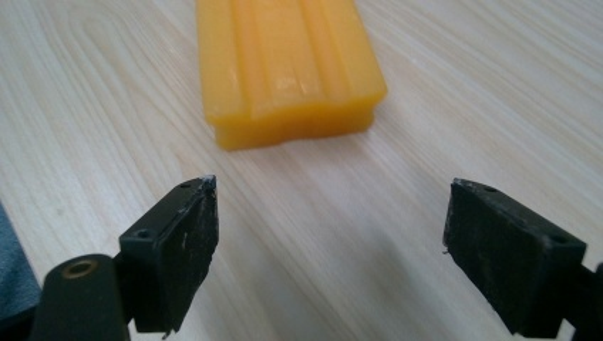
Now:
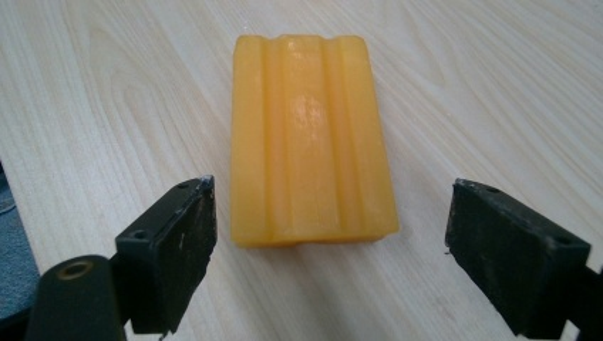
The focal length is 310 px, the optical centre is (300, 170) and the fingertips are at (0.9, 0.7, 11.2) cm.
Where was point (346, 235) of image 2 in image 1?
[330, 102]
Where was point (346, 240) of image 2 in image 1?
[333, 120]
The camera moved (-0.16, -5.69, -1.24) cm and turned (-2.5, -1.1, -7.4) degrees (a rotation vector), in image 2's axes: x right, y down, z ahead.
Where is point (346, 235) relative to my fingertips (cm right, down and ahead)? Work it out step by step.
Match in image 1: (330, 102)
Lens distortion: small
With the camera's turn undone = (330, 102) rotated by (2.5, 1.1, 7.4) degrees = (346, 92)
Disparity in y = 92 - 235 = -143 px
Pixels from centre = 92 - 170 = -78 px
Depth = (focal length · move down - pixels from centre · move ahead) / disparity = (310 · (-5.69) - (-78) · (-1.24)) / (-143) = (-1763.9 - 96.72) / (-143) = -1860.62 / (-143) = 13.0 cm
Right of the camera = (x - centre x) · depth / focal length = (346 - 300) · 13.0 / 310 = 1.9 cm
Down from the camera = (y - centre y) · depth / focal length = (235 - 170) · 13.0 / 310 = 2.7 cm
From the fingertips = (right, down, depth) - fingertips = (1.9, 2.7, 13.0) - (0.9, 0.7, 11.2) = (1.0, 2.0, 1.8) cm
Between the fingers? no
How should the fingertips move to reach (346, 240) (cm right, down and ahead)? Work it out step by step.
Match in image 1: (333, 120)
Lens distortion: small
With the camera's turn undone = (333, 120) rotated by (2.5, 1.1, 7.4) degrees = (346, 111)
Disparity in y = 111 - 240 = -129 px
Pixels from centre = 111 - 170 = -59 px
Depth = (focal length · move down - pixels from centre · move ahead) / disparity = (310 · (-5.69) - (-59) · (-1.24)) / (-129) = (-1763.9 - 73.16) / (-129) = -1837.06 / (-129) = 14.2 cm
Right of the camera = (x - centre x) · depth / focal length = (346 - 300) · 14.2 / 310 = 2.1 cm
Down from the camera = (y - centre y) · depth / focal length = (240 - 170) · 14.2 / 310 = 3.2 cm
From the fingertips = (right, down, depth) - fingertips = (2.1, 3.2, 14.2) - (0.9, 0.7, 11.2) = (1.2, 2.5, 3.0) cm
Between the fingers? no
